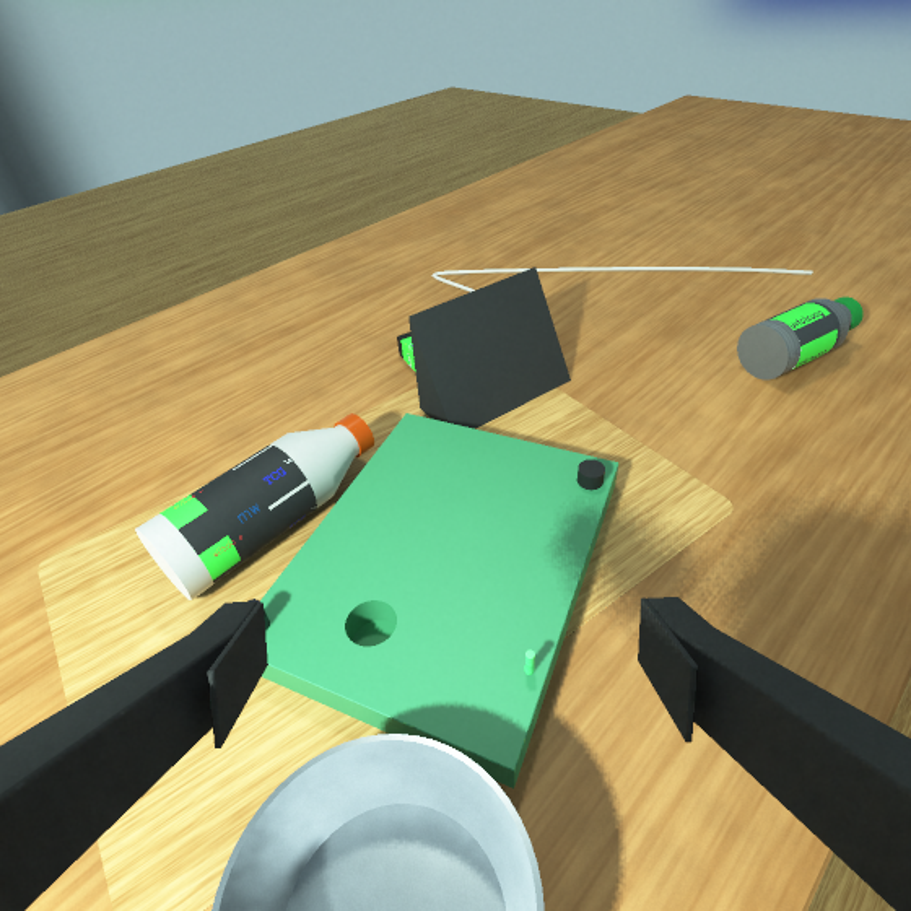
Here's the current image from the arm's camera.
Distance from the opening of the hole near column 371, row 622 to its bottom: 20 mm
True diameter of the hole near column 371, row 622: 29 mm
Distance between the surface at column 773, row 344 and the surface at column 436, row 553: 329 mm
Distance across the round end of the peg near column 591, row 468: 17 mm
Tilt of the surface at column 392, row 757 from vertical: 6 deg
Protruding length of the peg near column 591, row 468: 11 mm
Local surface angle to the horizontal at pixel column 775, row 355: 90 deg
